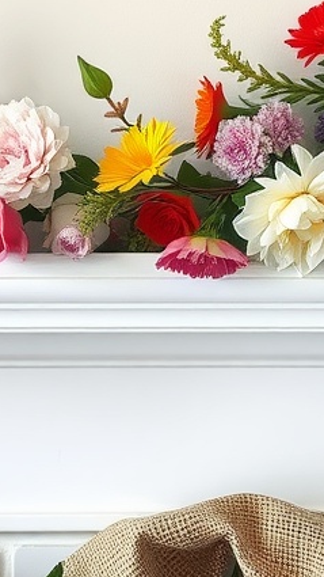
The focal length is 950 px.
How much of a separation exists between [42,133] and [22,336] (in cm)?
16

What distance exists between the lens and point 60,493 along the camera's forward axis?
793 millimetres

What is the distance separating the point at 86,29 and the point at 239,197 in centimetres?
20

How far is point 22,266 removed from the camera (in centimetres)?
71

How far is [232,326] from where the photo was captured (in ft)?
2.31

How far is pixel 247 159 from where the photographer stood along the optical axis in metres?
0.69

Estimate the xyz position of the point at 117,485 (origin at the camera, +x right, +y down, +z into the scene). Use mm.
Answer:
(-35, 159, 786)

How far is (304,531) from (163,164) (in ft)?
0.94

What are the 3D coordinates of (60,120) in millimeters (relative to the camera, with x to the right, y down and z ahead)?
(-82, -136, 775)

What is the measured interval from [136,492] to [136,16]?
0.39 m

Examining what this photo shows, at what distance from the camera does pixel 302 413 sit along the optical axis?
0.76 m

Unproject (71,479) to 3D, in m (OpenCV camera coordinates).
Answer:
(-0.07, 0.16, 0.79)

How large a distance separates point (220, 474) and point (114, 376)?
0.12 m

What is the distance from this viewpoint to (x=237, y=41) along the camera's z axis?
2.50 feet

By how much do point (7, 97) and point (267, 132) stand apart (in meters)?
0.23

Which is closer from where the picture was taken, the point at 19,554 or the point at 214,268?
the point at 214,268

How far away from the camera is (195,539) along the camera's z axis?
2.32 feet

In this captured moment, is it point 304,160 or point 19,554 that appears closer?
point 304,160

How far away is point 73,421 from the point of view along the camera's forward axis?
783 mm

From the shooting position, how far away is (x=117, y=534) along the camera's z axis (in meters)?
0.73
